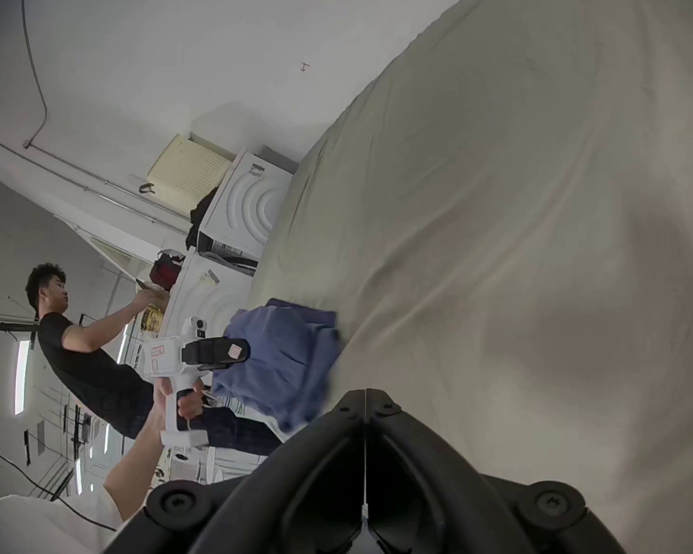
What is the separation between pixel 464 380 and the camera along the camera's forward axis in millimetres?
164

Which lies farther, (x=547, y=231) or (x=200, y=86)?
(x=200, y=86)

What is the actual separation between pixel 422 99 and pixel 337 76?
2.751 feet

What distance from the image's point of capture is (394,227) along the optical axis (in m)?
0.310

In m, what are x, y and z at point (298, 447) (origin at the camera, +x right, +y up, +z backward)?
(-0.015, -0.049, -0.067)

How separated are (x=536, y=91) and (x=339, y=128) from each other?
2.711ft

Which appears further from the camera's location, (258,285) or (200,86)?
(200,86)

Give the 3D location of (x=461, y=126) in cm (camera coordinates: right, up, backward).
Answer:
(12.8, 17.2, -25.9)

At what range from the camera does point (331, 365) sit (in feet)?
1.038

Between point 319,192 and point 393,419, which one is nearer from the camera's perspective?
point 393,419

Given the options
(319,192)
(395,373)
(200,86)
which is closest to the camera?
(395,373)

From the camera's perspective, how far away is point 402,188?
32.6 centimetres

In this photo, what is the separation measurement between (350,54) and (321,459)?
48.44 inches

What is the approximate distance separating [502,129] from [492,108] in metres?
0.043

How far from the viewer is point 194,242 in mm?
1422

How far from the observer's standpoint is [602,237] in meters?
0.108

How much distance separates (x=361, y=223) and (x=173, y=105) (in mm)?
1698

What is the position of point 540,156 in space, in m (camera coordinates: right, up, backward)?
(0.146, 0.093, -0.157)

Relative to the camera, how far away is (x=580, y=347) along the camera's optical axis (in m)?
0.105

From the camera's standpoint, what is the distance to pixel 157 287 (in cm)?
113.6

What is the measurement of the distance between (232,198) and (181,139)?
2.224ft

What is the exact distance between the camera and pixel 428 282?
0.747 ft

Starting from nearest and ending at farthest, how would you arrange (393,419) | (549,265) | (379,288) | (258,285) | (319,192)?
(393,419), (549,265), (379,288), (319,192), (258,285)
